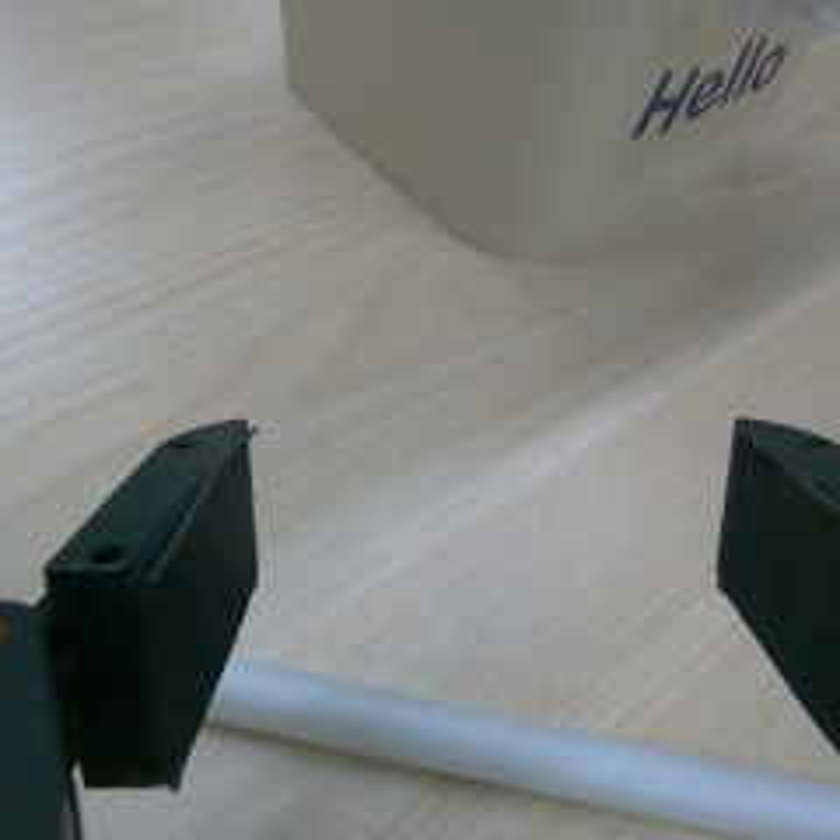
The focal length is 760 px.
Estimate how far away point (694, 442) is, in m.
0.20
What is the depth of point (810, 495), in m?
0.08
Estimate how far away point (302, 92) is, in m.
0.27
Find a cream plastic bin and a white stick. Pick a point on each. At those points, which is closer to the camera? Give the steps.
Cream plastic bin: pixel (561, 117), depth ≈ 19.6 cm
White stick: pixel (288, 705), depth ≈ 14.2 cm
Depths: 14.2 < 19.6
Closer to the camera: white stick
